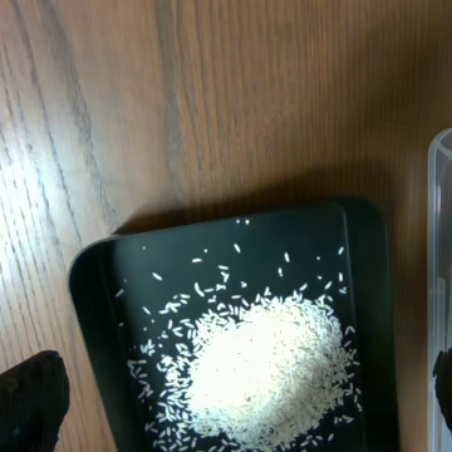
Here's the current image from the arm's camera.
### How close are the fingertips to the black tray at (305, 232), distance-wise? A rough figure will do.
19 centimetres

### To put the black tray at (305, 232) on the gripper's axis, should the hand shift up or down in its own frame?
down

